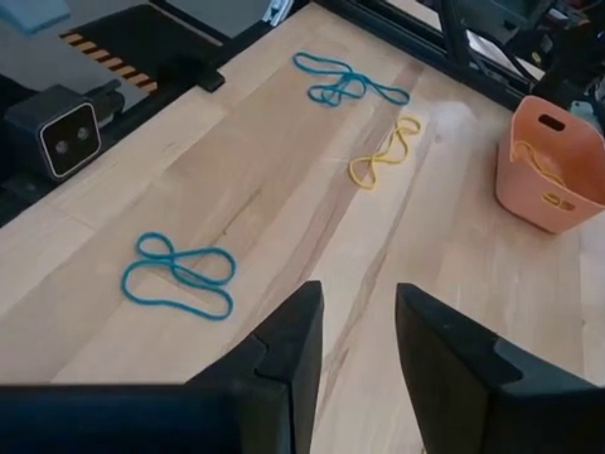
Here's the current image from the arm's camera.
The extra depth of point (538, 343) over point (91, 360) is 93 millimeters.
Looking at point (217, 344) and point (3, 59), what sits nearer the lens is point (217, 344).
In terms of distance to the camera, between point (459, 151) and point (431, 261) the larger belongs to point (459, 151).
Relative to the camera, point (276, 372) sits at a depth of 61 millimeters.
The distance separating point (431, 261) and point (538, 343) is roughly 109 millimeters.
